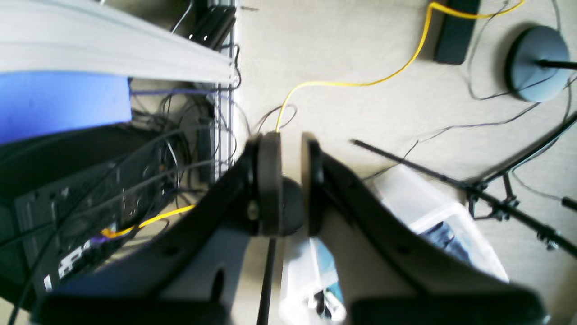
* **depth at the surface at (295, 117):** 30.5 inches
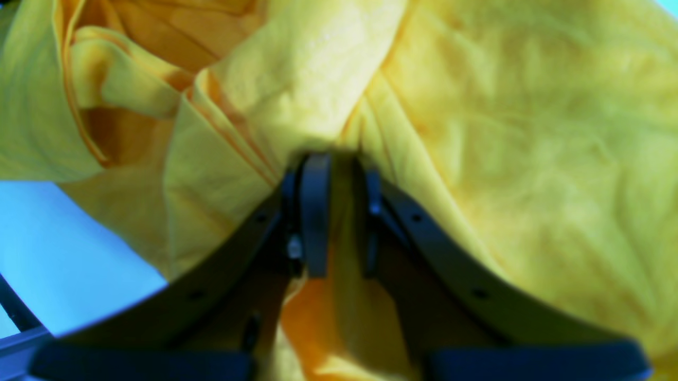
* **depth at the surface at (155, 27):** 5.0 inches
